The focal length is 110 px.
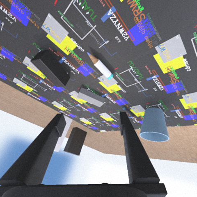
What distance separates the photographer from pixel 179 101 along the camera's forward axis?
312 millimetres

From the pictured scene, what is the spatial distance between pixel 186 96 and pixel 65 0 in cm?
34.7

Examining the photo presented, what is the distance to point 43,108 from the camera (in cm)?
269.6

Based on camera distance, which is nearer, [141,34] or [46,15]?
[141,34]

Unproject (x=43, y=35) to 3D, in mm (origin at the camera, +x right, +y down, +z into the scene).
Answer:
(-123, -141, 268)

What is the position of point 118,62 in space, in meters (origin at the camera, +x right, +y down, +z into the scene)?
(0.048, -0.085, 0.265)

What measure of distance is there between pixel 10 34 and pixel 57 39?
0.411 ft

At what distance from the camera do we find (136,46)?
221 mm

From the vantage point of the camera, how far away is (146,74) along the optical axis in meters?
0.27

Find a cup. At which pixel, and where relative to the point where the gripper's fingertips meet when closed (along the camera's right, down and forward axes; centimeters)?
(154, 125), offset (17.5, 6.0, 19.4)

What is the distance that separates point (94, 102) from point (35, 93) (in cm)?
29.8

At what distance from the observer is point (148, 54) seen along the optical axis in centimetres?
22.7

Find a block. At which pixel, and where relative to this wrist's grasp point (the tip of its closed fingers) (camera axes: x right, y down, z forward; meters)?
(50, 68), offset (-0.113, -0.099, 0.169)

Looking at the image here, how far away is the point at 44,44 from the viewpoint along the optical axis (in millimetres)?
286

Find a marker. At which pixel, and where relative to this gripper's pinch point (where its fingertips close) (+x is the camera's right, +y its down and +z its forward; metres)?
[101,67], offset (0.014, -0.097, 0.141)

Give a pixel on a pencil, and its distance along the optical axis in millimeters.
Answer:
(128, 112), 427 millimeters

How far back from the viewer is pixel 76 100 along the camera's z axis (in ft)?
1.56

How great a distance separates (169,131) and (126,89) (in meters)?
2.15

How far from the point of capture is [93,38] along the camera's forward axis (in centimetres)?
23.5
